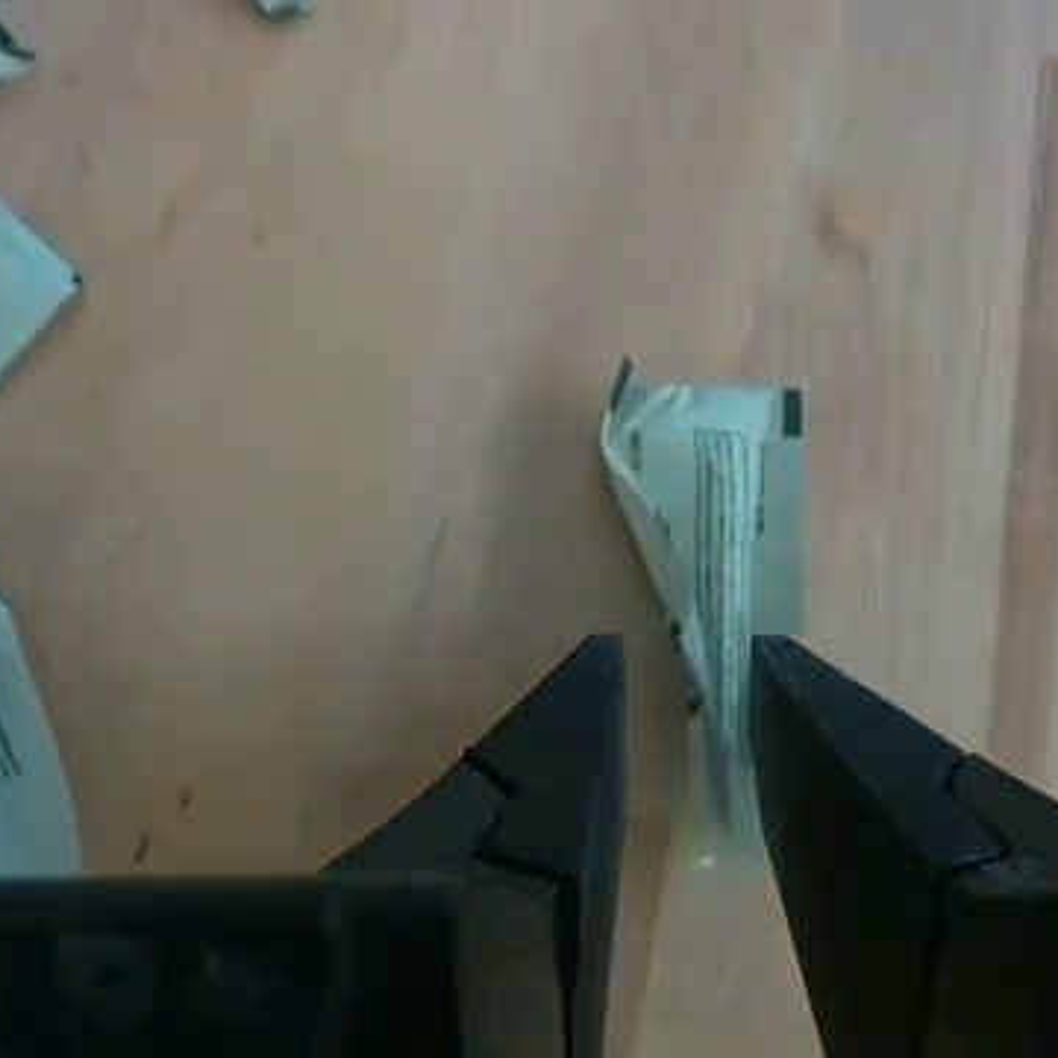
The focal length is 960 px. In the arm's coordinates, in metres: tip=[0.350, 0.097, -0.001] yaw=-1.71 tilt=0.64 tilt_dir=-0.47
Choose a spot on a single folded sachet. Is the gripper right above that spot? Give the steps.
Single folded sachet: pixel (709, 515)
Spot straight below the gripper: (690, 695)
Error right in the picture ≈ 0.002 m
Error up in the picture ≈ 0.022 m
Picture right, in the arm's axes = (cos(yaw), sin(yaw)) = (cos(-1.71), sin(-1.71)) = (-0.139, -0.990)
Picture up, in the arm's axes = (-sin(yaw), cos(yaw)) = (0.990, -0.139)
Move = error right × picture right + error up × picture up = 0.002 × (-0.139, -0.990) + 0.022 × (0.990, -0.139) = (0.022, -0.005) m
Target = tip + move = (0.350, 0.097) + (0.022, -0.005) = (0.372, 0.092) m
Distance to move = √(0.022² + (-0.005)²) = 0.023 m
Lined up (within 0.02 m)? 0.023 ≥ 0.02, so no
